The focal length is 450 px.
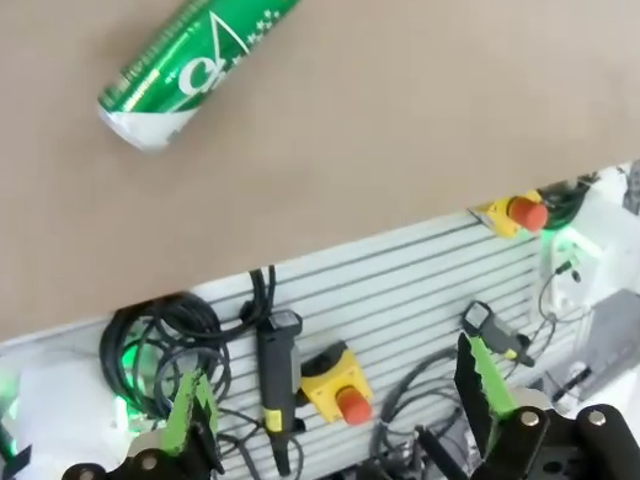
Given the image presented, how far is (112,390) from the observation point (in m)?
0.43

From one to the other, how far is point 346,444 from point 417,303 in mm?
281

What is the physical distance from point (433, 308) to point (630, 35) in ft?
1.54

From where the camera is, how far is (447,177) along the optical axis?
1.265 feet

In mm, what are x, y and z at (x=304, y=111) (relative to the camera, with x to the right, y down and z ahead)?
(-11, -93, 314)

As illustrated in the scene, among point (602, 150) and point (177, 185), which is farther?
point (602, 150)

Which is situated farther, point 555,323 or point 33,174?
point 555,323

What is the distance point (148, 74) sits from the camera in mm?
221

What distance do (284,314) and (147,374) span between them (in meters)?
0.18

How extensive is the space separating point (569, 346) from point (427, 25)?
0.81 m

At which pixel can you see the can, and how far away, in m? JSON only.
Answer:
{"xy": [198, 49], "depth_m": 0.223}

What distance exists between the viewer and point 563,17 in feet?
1.18

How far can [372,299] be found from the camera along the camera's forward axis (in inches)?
23.27

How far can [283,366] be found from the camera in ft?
1.72

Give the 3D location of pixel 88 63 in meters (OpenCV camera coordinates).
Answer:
(-0.149, -0.114, 0.245)

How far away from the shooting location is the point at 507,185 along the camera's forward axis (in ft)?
1.37

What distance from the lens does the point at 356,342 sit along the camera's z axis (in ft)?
2.01

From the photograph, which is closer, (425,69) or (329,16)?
(329,16)
